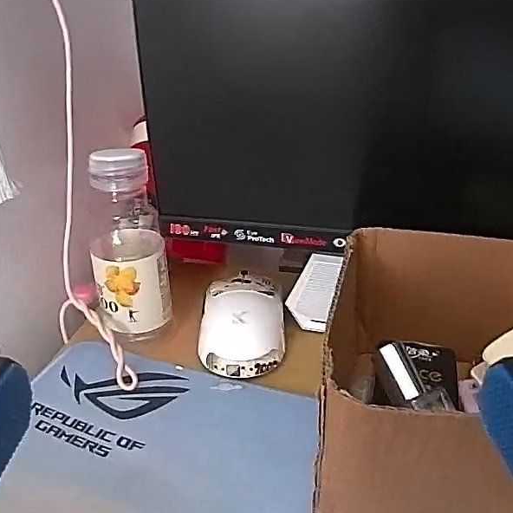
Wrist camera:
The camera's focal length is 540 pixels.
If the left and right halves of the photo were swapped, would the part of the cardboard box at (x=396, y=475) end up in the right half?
no

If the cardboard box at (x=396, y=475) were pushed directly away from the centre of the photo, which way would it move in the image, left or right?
right

